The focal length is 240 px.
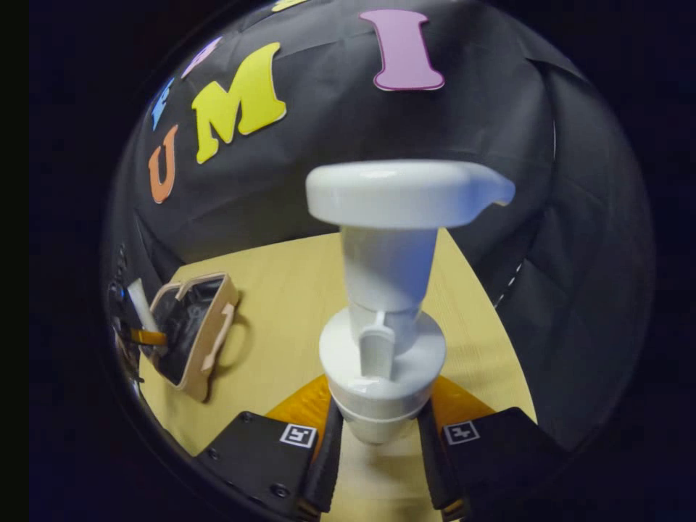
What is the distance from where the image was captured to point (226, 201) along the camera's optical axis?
583 mm

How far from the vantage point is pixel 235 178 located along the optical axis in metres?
0.54

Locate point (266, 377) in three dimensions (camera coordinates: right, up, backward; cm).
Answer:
(-14.7, -22.0, -32.4)

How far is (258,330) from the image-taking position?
1.356 ft

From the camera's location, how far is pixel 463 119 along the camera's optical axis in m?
0.39

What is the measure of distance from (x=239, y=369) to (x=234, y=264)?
38.6 cm

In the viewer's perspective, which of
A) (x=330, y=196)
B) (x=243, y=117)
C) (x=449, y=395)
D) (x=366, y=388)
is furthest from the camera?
(x=243, y=117)

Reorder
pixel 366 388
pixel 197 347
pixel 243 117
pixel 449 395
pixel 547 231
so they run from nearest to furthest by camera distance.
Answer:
pixel 366 388, pixel 449 395, pixel 197 347, pixel 243 117, pixel 547 231

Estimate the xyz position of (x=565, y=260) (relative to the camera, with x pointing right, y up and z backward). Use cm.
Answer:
(74.1, 0.7, -51.7)

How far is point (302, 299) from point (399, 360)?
393 millimetres

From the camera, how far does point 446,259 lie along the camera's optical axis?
1.497 feet

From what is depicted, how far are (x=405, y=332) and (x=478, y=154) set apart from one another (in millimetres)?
594

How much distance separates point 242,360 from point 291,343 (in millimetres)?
115

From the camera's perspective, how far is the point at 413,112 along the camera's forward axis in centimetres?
39.2

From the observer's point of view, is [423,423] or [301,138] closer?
[423,423]

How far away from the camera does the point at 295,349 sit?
0.36m

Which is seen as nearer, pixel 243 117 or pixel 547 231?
pixel 243 117

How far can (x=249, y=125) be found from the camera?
43.5cm

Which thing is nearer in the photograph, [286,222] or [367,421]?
[367,421]

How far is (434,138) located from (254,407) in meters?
0.72

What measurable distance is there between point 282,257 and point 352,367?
0.55m

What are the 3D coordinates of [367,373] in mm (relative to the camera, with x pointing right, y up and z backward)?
(6, -45, -71)

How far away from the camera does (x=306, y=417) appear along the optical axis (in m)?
0.09
